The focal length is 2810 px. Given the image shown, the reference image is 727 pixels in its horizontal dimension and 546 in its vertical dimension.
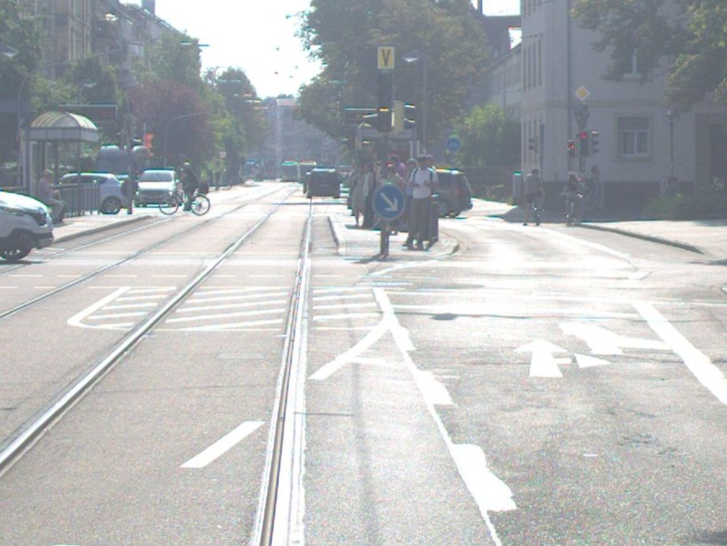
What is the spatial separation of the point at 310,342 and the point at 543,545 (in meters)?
13.3

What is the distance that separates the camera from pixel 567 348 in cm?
2528

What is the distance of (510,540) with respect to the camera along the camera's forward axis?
1191cm

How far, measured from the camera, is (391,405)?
1855cm

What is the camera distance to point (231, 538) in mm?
11790

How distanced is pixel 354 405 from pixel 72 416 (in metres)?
2.00

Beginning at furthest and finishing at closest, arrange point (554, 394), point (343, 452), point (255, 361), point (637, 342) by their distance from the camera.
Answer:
point (637, 342)
point (255, 361)
point (554, 394)
point (343, 452)

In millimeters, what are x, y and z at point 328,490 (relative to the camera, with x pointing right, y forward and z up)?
(-164, 13378, -1027)

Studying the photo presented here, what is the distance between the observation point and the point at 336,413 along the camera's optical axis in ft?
58.2

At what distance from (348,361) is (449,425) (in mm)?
5688

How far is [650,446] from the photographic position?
16.1 meters

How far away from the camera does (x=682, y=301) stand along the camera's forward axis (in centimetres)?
3517

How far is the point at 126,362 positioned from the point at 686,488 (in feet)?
29.3

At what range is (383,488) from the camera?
13.6m

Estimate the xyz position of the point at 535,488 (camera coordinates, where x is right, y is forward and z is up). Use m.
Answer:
(0.85, 13.84, -1.05)

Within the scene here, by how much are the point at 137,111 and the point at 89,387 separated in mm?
60535

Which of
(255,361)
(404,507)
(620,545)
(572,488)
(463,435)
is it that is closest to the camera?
(620,545)

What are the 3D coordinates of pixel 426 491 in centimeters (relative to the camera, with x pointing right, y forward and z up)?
(30, 1350, -104)

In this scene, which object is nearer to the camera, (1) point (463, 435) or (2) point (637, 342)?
(1) point (463, 435)

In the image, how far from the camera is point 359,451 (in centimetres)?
1531

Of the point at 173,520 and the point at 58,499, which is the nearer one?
the point at 173,520

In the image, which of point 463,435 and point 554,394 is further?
point 554,394

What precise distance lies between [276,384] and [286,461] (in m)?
4.75
